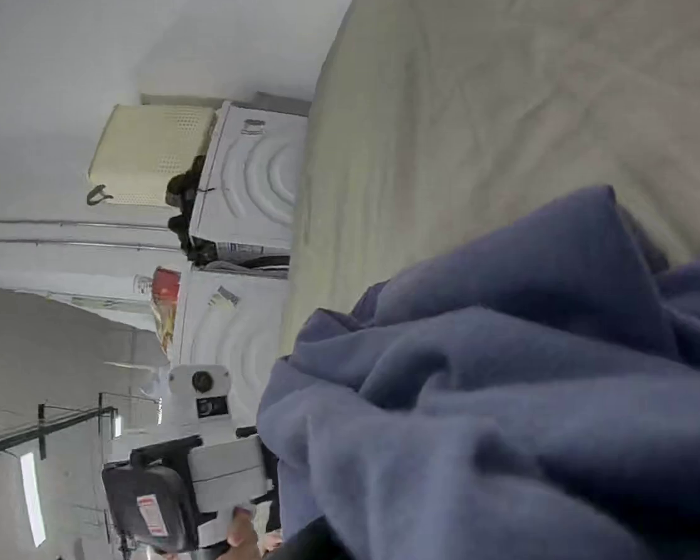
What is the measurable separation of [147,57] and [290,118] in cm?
64.0

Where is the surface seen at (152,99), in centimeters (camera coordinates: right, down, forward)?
(-86.6, -81.7, 131.2)

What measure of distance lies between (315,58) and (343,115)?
91.8 centimetres

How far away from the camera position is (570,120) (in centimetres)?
8.0

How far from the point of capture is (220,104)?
1.391 m

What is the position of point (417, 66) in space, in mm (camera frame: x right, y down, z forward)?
(39, -136, 199)

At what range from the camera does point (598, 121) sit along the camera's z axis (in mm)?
70

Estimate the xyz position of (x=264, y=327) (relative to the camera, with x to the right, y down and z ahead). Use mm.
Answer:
(-260, 140, 1056)

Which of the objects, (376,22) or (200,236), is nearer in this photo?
(376,22)

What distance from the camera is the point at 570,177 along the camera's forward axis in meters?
0.079

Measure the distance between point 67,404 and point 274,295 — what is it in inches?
171.33

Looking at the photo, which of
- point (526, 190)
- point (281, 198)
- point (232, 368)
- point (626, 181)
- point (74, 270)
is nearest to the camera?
point (626, 181)

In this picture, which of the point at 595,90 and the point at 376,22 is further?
the point at 376,22

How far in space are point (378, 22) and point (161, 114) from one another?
125.4 cm

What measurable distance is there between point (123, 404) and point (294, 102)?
414.6 centimetres

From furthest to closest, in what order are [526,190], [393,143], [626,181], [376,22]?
[376,22] → [393,143] → [526,190] → [626,181]

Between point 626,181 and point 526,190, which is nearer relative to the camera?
point 626,181

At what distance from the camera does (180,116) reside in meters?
1.253

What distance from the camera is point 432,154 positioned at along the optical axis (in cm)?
16.5

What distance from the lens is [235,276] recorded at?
107.3 cm

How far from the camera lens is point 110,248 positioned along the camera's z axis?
1806 millimetres

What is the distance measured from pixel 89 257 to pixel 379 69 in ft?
7.029

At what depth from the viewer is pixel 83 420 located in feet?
10.808
